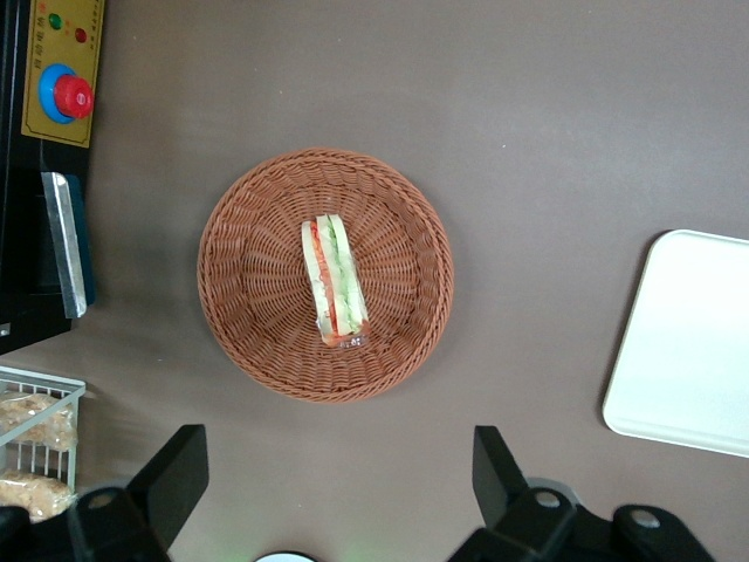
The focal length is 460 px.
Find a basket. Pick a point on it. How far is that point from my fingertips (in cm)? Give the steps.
Where the fingertips would meet: at (343, 432), depth ≈ 16.3 cm
Basket: at (252, 282), depth ≈ 56.5 cm
Forward = object depth - fingertip depth = 56.5 - 16.3 = 40.2 cm
Right of the fingertips ≈ -14.4 cm
Down from the fingertips ≈ -5.8 cm
Straight-line distance = √(forward² + right² + down²) = √(40.2² + (-14.4)² + (-5.8)²) = 43.1 cm
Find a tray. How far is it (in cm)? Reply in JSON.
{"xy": [692, 350], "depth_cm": 55.5}
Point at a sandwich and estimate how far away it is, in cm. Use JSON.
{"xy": [332, 287], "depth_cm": 47.1}
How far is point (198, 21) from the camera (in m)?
0.52
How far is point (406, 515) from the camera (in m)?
0.63
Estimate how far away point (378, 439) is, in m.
0.61
